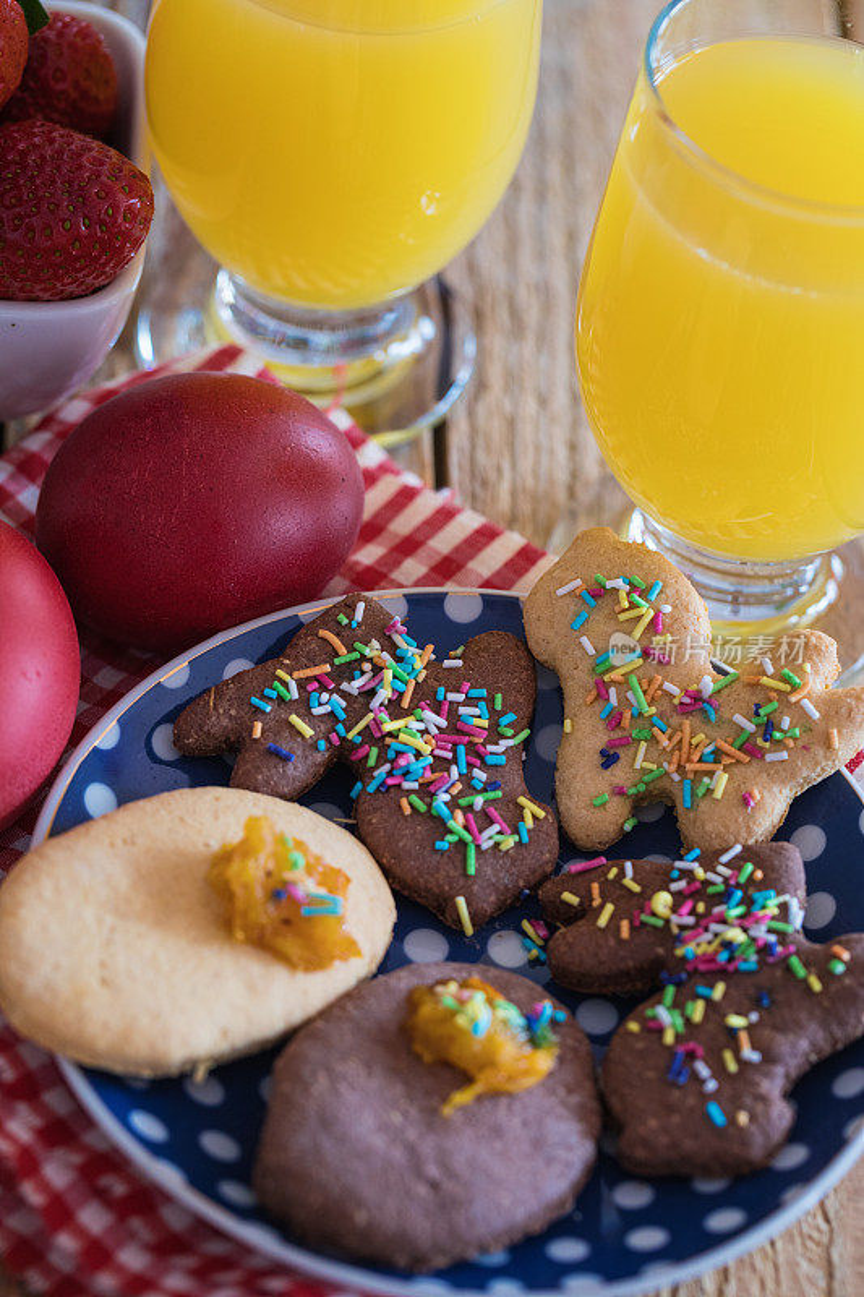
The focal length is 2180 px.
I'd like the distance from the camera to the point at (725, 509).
The depth is 387 millimetres.

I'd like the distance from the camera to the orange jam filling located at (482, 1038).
The depth is 316 millimetres.

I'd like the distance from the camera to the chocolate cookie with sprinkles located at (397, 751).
The depth is 361 millimetres.

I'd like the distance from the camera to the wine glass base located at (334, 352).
The depth is 473 millimetres.

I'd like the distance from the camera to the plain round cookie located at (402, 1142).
The depth is 309 millimetres.

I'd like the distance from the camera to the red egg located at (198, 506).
The depth is 373 millimetres.

